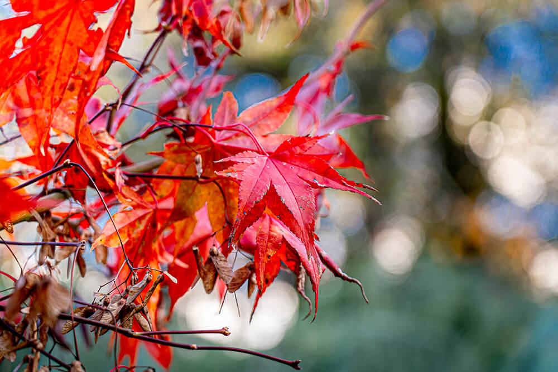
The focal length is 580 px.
How far is the wilted curled leaf at (x=301, y=288) from me, looking through this camera?
(A) 29.8 cm
(B) 15.6 cm
A
How much farther from the viewer is the surface at (x=44, y=29) than the dried seed pod at (x=21, y=293)?
(A) 5.2 cm
(B) 2.5 cm
A
How far away from the viewer does the surface at (x=229, y=187) sit?
(A) 29.7 cm
(B) 41.7 cm
A
Next, the distance between the red maple leaf at (x=284, y=186) and the dark twig at (x=189, y=332).
(A) 1.7 cm
(B) 7.7 cm
(C) 3.6 cm
B
